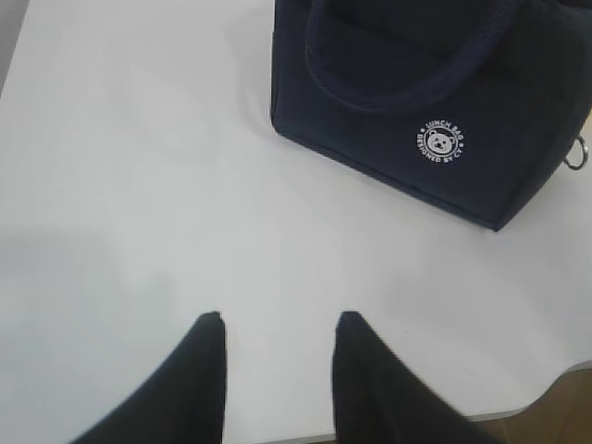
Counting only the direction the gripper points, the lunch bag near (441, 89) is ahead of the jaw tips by 10.1 in.
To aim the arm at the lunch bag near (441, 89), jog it 4.3 in right and 1.0 in up.
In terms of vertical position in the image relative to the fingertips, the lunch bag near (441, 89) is further up.
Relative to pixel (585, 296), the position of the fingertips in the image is lower.
